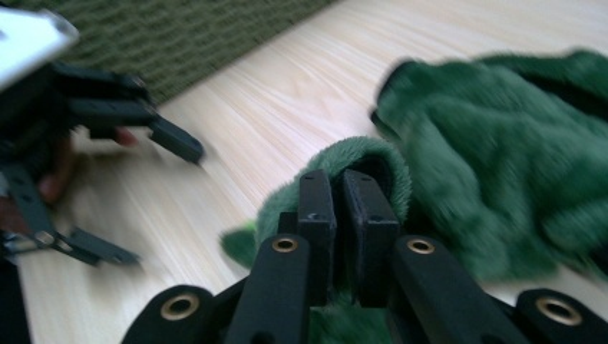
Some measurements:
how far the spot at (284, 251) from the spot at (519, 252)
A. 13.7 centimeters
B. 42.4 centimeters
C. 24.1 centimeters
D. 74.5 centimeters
A
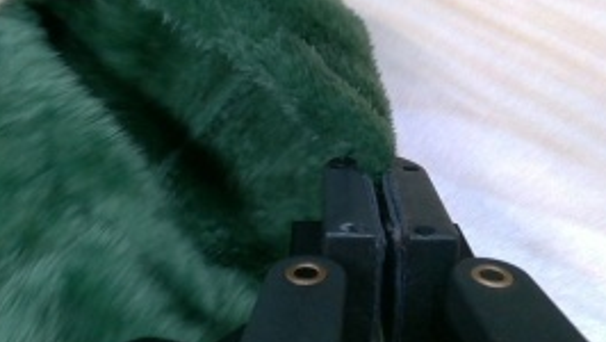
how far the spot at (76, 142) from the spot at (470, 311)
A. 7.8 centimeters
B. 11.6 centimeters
A
